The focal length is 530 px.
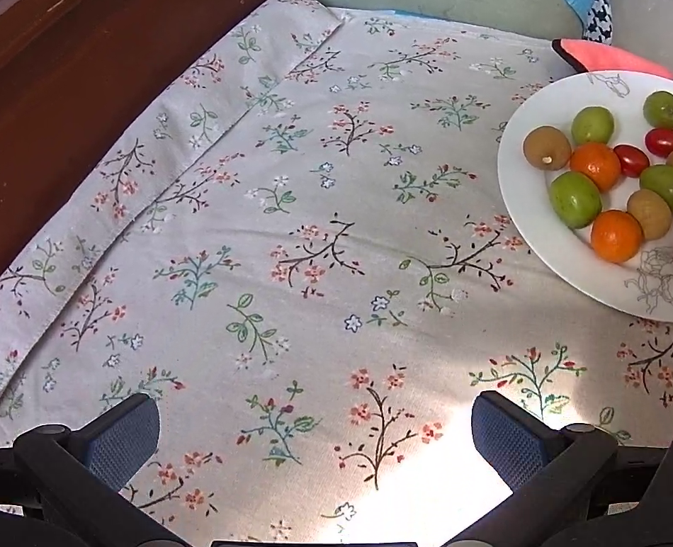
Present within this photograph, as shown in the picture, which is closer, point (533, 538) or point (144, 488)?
point (533, 538)

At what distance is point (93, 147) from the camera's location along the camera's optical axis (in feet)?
1.17

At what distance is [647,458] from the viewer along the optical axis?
0.09 metres

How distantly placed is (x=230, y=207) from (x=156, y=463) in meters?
0.18

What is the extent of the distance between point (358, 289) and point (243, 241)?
3.30 inches

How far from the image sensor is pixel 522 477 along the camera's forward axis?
108 millimetres

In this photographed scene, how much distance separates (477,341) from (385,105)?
0.21 m

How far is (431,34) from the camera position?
0.45 metres

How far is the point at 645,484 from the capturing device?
8.4 centimetres

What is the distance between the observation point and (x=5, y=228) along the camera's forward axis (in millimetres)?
305

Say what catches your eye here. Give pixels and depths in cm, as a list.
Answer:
- floral tablecloth [246, 208]: 34.7 cm
- white plate [522, 208]: 30.1 cm

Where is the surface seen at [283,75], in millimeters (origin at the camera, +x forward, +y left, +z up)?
(447, 47, 176)

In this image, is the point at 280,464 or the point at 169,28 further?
the point at 169,28

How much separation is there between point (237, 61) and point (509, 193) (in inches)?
10.16

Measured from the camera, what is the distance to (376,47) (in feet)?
1.49

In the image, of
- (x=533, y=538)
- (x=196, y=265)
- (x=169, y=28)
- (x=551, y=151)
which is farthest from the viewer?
(x=169, y=28)

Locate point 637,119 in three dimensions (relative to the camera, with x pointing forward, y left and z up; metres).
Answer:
(0.325, -0.217, 0.110)

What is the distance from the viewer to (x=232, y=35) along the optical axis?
1.399 ft
